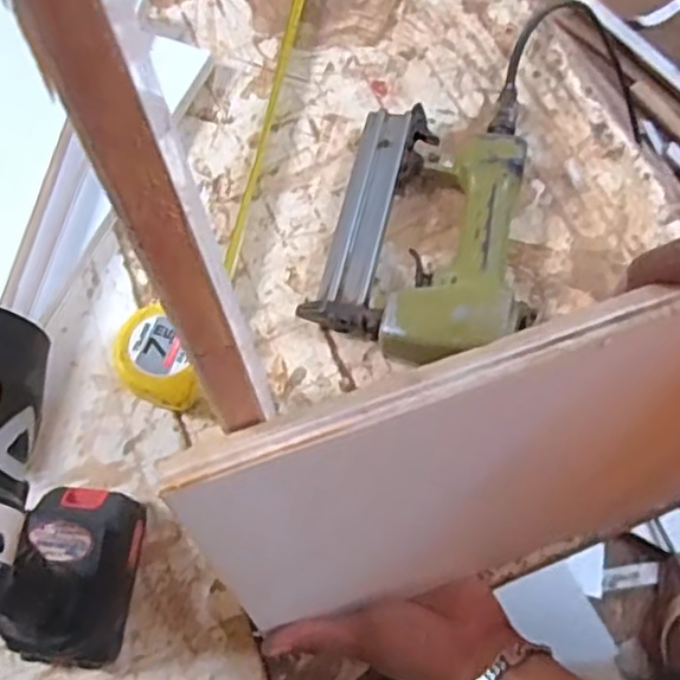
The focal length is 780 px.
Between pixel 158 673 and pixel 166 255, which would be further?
pixel 158 673

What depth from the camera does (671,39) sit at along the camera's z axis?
1.694 meters

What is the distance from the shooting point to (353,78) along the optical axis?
2.349 feet

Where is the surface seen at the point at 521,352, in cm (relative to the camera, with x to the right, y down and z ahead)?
(7.3, 0.5, 31.8)

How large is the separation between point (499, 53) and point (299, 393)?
368mm

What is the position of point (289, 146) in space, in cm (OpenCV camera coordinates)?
(-4.5, -17.2, 69.0)

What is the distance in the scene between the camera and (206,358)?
275mm

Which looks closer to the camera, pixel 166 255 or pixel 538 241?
pixel 166 255

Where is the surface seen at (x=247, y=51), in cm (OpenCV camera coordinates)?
(-8.9, -27.4, 73.7)

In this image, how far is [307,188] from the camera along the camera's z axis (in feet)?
2.201

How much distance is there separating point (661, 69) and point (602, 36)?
14.0cm

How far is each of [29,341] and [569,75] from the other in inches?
21.14

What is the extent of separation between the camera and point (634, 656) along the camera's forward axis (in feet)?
3.945

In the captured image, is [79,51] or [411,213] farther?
[411,213]

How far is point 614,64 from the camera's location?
164.3 cm

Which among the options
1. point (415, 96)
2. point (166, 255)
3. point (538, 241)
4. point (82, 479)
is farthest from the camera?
point (415, 96)

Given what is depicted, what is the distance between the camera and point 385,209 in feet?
2.052

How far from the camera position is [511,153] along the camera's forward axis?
616 mm

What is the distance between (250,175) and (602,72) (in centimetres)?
120.3

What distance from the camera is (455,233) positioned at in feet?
2.096

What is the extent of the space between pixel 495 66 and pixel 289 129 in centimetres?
19.4

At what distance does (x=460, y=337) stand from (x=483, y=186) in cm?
14.1

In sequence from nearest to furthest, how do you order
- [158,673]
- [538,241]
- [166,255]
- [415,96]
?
[166,255], [158,673], [538,241], [415,96]
